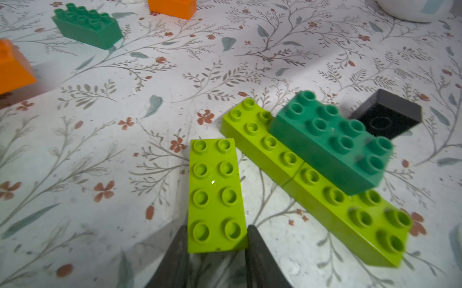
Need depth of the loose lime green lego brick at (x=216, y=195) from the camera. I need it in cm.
Approx. 10 centimetres.
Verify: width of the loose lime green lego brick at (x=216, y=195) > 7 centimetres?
No.
